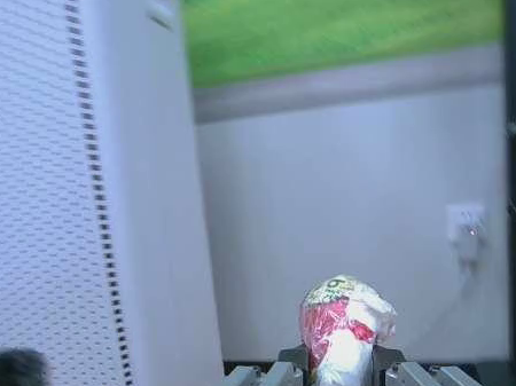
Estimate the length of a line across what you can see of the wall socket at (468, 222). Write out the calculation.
True span ~ 7.9 cm
Edges: (447, 222), (484, 222)
Apparent span = 484 - 447 = 37 px
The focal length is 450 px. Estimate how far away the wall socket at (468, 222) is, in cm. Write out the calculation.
Distance = focal length * true span / apparent span = 450 * 7.9 / 37 = 96.1 cm
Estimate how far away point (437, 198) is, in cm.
102.0
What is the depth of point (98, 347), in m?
0.659
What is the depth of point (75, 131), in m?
0.611
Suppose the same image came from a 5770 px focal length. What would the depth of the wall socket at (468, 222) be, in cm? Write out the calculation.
Distance = focal length * true span / apparent span = 5770 * 7.9 / 37 = 1232.0 cm
